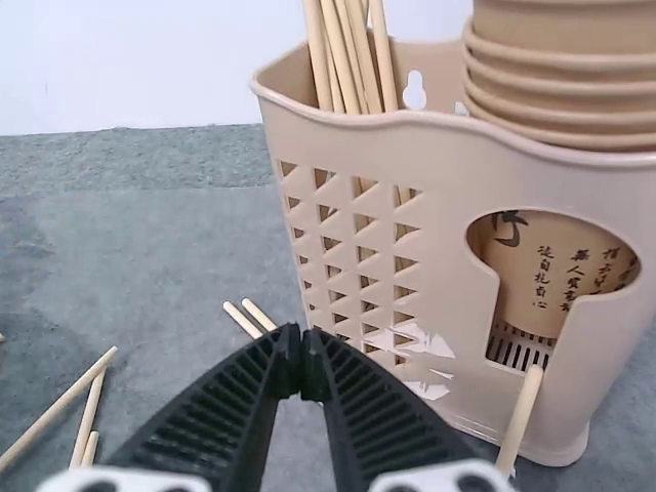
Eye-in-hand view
depth of the spot at pixel column 85, row 458 (cm): 23.5
farther item, the spot at pixel column 211, row 357 vs the spot at pixel column 164, row 181: spot at pixel column 164, row 181
Euclidean distance the spot at pixel column 82, row 144 to the spot at pixel column 85, row 458 (cm): 36.3
